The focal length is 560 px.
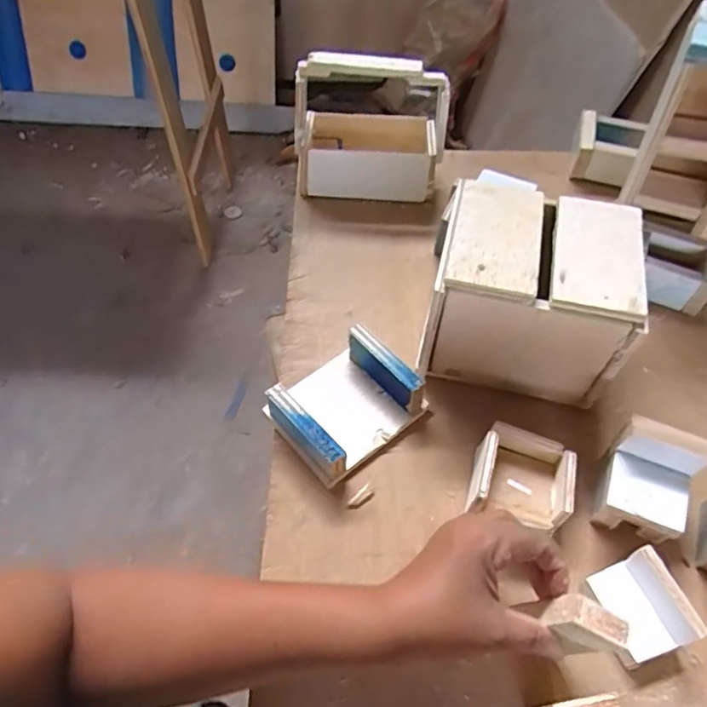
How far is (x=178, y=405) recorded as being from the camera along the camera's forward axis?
4.578ft

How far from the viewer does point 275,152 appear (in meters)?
2.010

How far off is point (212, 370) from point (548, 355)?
1.122 meters

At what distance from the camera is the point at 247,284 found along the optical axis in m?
1.630

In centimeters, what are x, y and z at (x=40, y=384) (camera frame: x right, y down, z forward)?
(-77.0, 7.7, 138.0)

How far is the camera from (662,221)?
0.599 m

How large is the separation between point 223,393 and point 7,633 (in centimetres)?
112.3

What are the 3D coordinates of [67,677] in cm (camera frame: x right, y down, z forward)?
(-16.2, 18.3, 31.7)

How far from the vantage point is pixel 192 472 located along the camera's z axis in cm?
131.5

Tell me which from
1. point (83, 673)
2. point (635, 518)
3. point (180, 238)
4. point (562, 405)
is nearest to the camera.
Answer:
point (83, 673)

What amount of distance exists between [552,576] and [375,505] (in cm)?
15.6

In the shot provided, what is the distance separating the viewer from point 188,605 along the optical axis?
34.1 centimetres

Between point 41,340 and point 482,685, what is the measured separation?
4.682 ft

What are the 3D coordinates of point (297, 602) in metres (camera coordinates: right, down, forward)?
(-0.035, 0.154, 0.348)

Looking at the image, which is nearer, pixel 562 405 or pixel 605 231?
pixel 605 231

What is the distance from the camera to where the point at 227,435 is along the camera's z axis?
1.347 m

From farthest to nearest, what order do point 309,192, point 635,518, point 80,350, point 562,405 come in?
point 80,350
point 309,192
point 562,405
point 635,518

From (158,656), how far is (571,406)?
393 mm

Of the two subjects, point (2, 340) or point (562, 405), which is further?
point (2, 340)

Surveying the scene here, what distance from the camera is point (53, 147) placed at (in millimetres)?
1931

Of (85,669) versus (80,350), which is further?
(80,350)

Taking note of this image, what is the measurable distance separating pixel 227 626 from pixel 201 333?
1.252 meters

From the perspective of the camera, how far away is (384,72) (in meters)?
0.609
